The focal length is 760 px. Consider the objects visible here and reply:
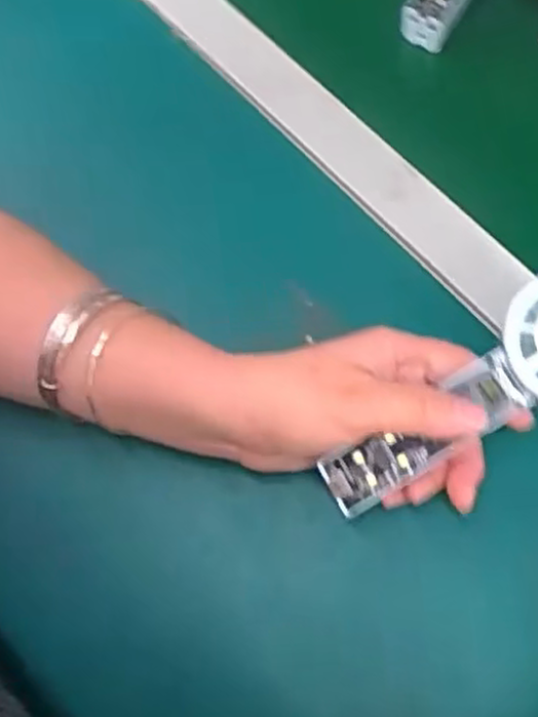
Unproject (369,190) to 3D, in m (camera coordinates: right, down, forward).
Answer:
(0.063, -0.106, 0.465)

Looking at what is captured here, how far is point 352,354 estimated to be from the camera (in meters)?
0.352

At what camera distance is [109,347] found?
14.73 inches

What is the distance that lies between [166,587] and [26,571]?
0.217 feet

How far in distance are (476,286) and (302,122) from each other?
0.499 ft

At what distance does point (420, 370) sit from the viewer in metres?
0.355

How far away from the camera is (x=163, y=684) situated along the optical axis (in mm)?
377

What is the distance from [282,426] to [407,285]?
0.546ft

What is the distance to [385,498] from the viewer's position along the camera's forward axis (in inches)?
14.13

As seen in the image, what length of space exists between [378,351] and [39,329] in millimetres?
164

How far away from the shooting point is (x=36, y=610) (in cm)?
39.0

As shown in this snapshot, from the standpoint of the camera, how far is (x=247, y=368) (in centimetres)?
36.8

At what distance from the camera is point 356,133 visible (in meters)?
0.462

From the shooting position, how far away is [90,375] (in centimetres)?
37.3

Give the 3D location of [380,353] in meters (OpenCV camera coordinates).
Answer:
(0.052, -0.003, 0.354)

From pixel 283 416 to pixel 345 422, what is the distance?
28mm

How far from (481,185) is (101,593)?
0.417m

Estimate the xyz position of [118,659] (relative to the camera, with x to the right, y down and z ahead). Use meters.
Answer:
(-0.066, 0.132, 0.382)
